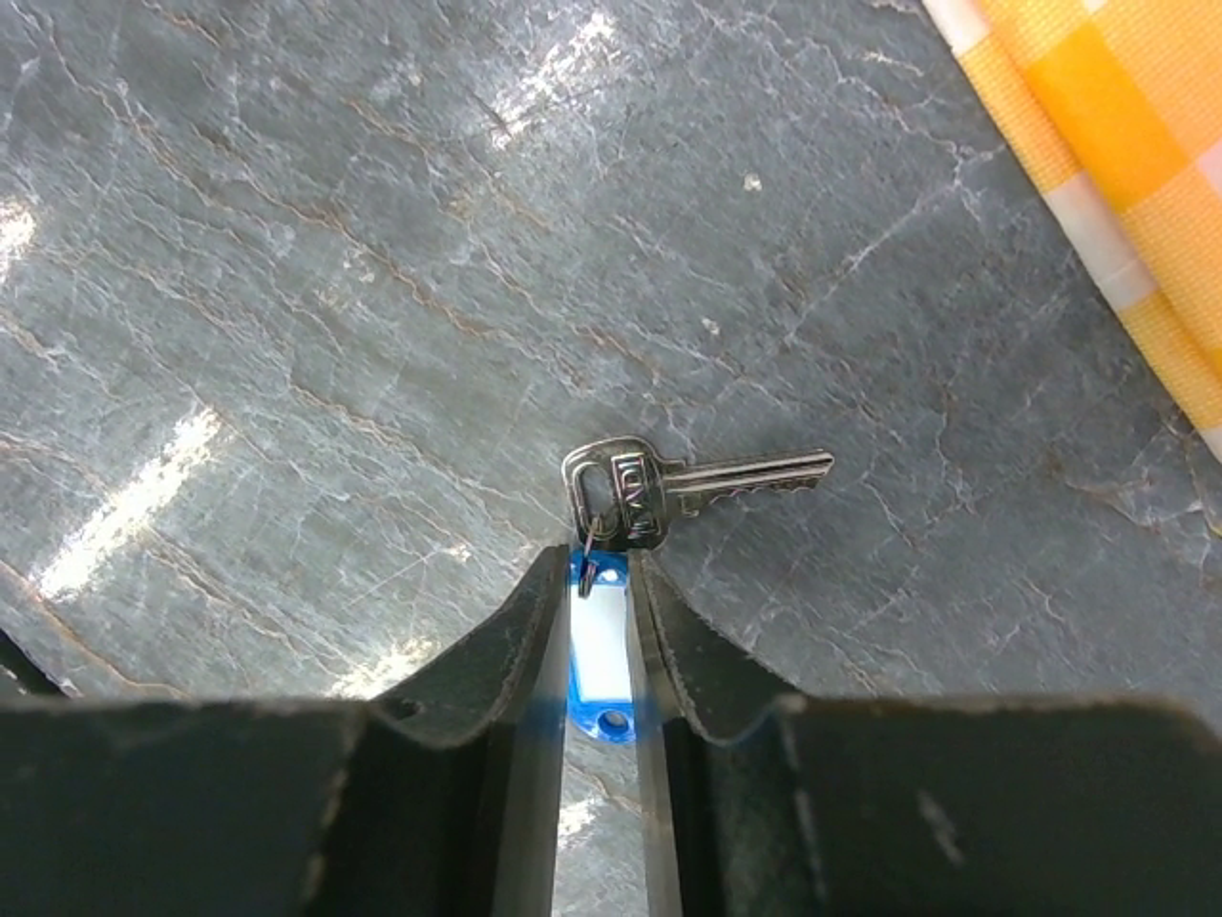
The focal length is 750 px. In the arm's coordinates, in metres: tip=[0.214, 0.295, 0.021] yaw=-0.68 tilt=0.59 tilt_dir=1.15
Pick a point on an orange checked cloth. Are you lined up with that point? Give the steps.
Orange checked cloth: pixel (1100, 90)
Spot straight below the gripper: (601, 556)
Gap right in the image ~ 0.077 m
Gap up in the image ~ 0.083 m
Image right, in the arm's axes = (cos(yaw), sin(yaw)) = (cos(-0.68), sin(-0.68)) = (0.778, -0.629)
Image up, in the arm's axes = (-sin(yaw), cos(yaw)) = (0.629, 0.778)
Move = gap right * image right + gap up * image up = 0.077 * (0.778, -0.629) + 0.083 * (0.629, 0.778) = (0.112, 0.016) m
Goal = tip + move = (0.214, 0.295) + (0.112, 0.016) = (0.326, 0.311) m
Distance to move = sqrt(0.112**2 + 0.016**2) = 0.113 m
Lined up (within 0.02 m)? 0.113 >= 0.02, so no
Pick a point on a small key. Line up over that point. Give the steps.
Small key: pixel (655, 488)
Spot straight below the gripper: (601, 556)
Gap right in the image ~ 0.011 m
Gap up in the image ~ 0.014 m
Image right, in the arm's axes = (cos(yaw), sin(yaw)) = (cos(-0.68), sin(-0.68)) = (0.778, -0.629)
Image up, in the arm's axes = (-sin(yaw), cos(yaw)) = (0.629, 0.778)
Move = gap right * image right + gap up * image up = 0.011 * (0.778, -0.629) + 0.014 * (0.629, 0.778) = (0.017, 0.004) m
Goal = tip + move = (0.214, 0.295) + (0.017, 0.004) = (0.231, 0.299) m
Distance to move = sqrt(0.017**2 + 0.004**2) = 0.017 m
Lined up before moving (within 0.02 m)? 0.017 < 0.02, so yes
